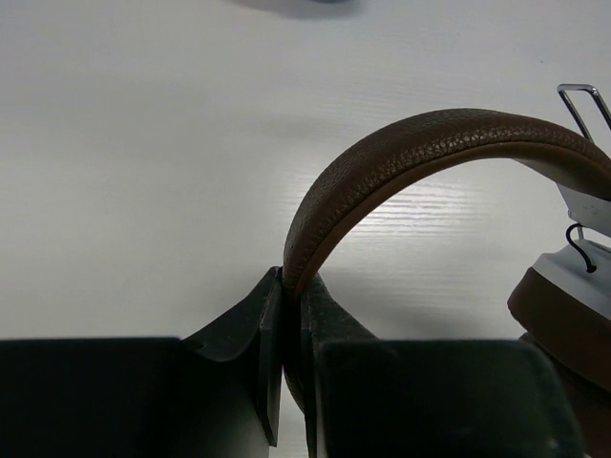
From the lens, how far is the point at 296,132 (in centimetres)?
27.8

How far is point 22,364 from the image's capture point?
0.03 metres

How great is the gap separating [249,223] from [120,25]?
0.596 feet

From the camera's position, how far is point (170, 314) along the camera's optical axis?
9.59 inches

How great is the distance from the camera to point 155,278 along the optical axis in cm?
24.7

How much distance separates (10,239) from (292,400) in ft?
0.89

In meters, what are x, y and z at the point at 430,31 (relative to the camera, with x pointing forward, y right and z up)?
(0.310, 0.102, 0.170)

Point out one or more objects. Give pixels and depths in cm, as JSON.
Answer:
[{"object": "headband", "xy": [430, 143], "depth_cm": 10.5}]

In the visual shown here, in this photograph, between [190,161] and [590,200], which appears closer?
[590,200]

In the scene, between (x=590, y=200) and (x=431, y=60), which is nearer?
(x=590, y=200)

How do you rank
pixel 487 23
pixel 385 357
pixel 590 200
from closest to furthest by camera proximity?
pixel 385 357
pixel 590 200
pixel 487 23

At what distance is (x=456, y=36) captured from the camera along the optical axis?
31.2 centimetres

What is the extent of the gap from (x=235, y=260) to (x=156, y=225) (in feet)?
0.19

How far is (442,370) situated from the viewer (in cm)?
3.2

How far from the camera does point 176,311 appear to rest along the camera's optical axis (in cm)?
24.4

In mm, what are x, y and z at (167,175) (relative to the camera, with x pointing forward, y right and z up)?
(261, -99, 42)

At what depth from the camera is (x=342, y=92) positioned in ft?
0.95

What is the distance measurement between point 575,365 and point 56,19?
1.252ft
